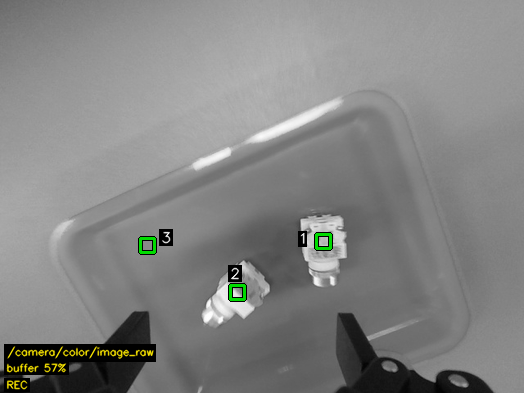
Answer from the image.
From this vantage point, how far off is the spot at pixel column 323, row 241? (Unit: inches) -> 10.9 inches.
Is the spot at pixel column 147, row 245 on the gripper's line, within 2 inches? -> No.
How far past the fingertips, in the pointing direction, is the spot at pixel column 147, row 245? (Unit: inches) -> 5.8 inches.
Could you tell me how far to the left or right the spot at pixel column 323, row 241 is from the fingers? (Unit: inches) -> Right 2.4 inches.
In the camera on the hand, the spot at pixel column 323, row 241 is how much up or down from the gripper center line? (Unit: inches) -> Up 0.6 inches.
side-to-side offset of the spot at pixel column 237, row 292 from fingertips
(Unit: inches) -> Left 0.6 inches.
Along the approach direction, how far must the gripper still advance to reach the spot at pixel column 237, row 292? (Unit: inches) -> 4.8 inches.
